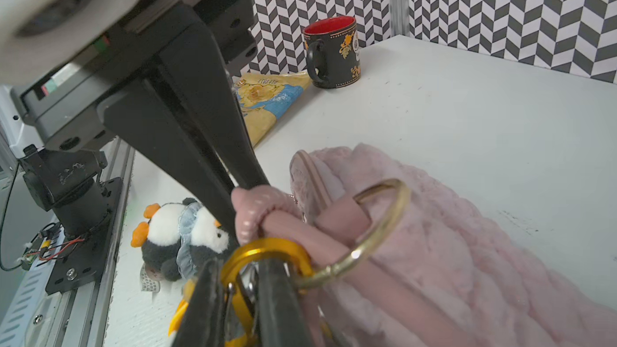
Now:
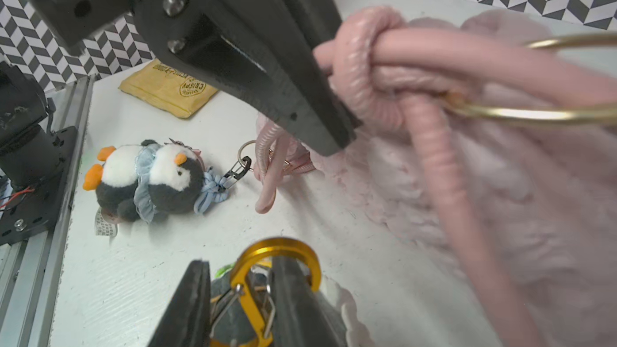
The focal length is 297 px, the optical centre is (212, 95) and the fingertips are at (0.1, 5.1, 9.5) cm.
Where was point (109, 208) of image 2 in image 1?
[152, 265]
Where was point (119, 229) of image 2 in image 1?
[161, 286]
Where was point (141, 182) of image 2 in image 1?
[183, 242]
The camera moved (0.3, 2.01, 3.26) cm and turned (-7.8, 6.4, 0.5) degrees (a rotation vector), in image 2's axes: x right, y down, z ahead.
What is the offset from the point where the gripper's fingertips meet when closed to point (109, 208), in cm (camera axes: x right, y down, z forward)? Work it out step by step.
Same point in image 1: (152, 265)
Lens distortion: small
Without the rotation = (152, 265) rotated by (7.8, -6.4, -0.5) degrees = (123, 219)
Shift in x = 123 - 109 = 14 px
Pixels from centre = 123 - 212 = -89 px
Depth = (focal length * move right - pixels from centre * move ahead) / shift = (297 * 0.3 - (-89) * 3.26) / 14 = (89.1 - (-290.14)) / 14 = 379.24 / 14 = 27.1 cm
Right of the camera ~ -9.5 cm
Down from the camera ~ 9.6 cm
Offset = (right, down, depth) - fingertips = (-9.5, 9.6, 27.1) - (0.1, 5.1, 9.5) = (-9.6, 4.5, 17.6) cm
Is that point where the fingertips would close? no
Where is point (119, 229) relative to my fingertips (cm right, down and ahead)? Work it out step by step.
Same point in image 1: (161, 286)
Lens distortion: small, but non-square pixels can throw off triangulation
Depth by eye ~ 29.6 cm
Right of the camera ~ -9.3 cm
Down from the camera ~ 12.5 cm
Offset = (right, down, depth) - fingertips = (-9.3, 12.5, 29.6) - (0.1, 5.1, 9.5) = (-9.4, 7.4, 20.1) cm
Is that point where the fingertips would close? no
